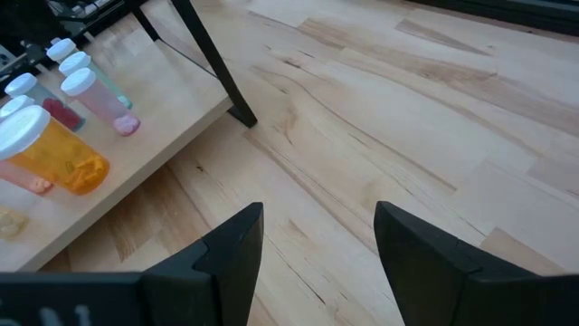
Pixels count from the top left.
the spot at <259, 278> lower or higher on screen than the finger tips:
lower
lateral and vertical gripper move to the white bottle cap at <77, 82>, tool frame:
left by 18.2 centimetres / up by 3.4 centimetres
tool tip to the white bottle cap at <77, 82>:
23.6 centimetres
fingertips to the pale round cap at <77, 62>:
left by 19.9 centimetres / up by 4.9 centimetres / forward by 17.6 centimetres
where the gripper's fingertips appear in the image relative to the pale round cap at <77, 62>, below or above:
below
